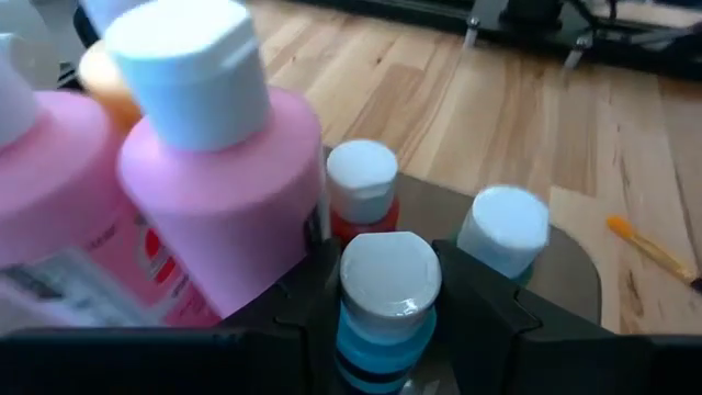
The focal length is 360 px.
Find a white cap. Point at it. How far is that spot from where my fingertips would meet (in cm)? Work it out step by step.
Where the fingertips would meet: pixel (386, 262), depth ~ 11.0 cm
White cap: pixel (181, 43), depth ~ 6.3 cm
Ahead = object depth - fingertip depth = 6.3 - 11.0 = -4.7 cm
Right of the fingertips ~ -4.1 cm
Down from the fingertips ~ -4.7 cm
Straight-line distance = sqrt(ahead**2 + right**2 + down**2) = sqrt((-4.7)**2 + (-4.1)**2 + (-4.7)**2) = 7.8 cm
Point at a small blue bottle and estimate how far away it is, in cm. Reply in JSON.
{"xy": [391, 272], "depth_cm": 9.1}
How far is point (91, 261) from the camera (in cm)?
9.4
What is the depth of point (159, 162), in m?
0.079
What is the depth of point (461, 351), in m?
0.080
